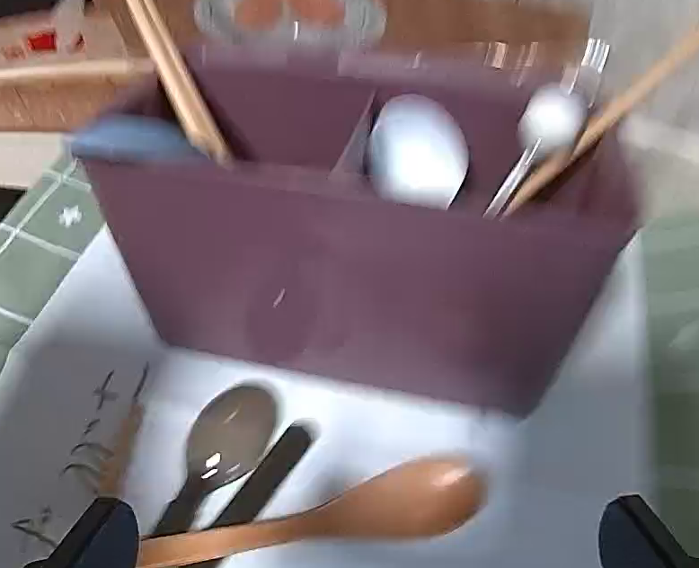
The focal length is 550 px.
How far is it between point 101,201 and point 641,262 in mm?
267

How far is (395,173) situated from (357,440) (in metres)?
0.104

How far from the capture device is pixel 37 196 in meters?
0.301

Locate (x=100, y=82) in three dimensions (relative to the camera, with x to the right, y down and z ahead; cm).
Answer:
(-17.4, -14.4, 34.3)

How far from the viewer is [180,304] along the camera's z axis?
0.216 metres

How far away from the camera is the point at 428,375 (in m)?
0.209

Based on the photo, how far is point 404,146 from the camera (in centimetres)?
20.0

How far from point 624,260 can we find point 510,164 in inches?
4.59

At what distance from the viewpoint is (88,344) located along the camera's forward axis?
24.4 cm

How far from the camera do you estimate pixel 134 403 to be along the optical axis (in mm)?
223

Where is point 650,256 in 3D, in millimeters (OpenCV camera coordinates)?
(166, -18, 276)

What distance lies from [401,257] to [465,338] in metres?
0.042

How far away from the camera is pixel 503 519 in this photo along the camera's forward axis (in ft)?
0.616

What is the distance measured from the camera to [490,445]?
0.685 ft

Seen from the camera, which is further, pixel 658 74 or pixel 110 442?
pixel 110 442

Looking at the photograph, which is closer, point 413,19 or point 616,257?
point 616,257

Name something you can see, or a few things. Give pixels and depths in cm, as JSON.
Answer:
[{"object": "purple plastic divided caddy", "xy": [374, 278], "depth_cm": 17.7}, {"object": "brown wooden spoon", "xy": [338, 520], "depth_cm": 18.3}]

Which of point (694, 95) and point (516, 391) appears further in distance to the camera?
point (694, 95)
